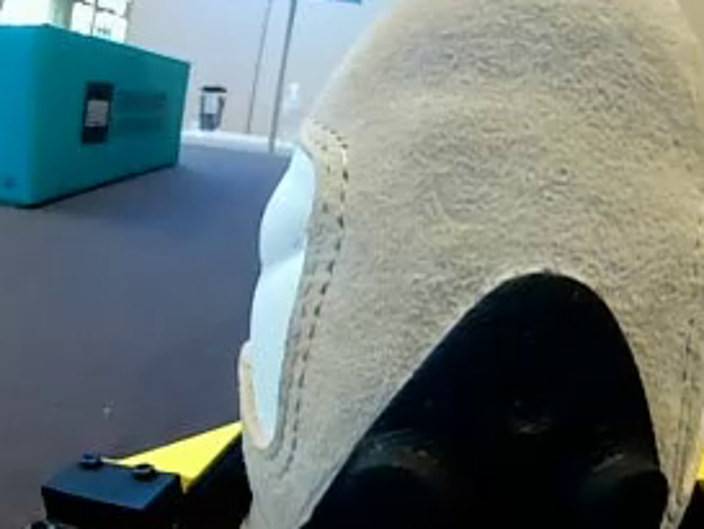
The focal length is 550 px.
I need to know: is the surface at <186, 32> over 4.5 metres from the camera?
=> no
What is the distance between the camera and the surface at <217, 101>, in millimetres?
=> The surface at <217, 101> sits about 1925 millimetres away.
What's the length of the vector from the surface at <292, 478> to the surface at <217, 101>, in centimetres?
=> About 201.7 centimetres apart.
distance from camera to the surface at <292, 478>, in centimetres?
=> The camera is 7.2 centimetres from the surface at <292, 478>.
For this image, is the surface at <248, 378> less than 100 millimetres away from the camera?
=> yes
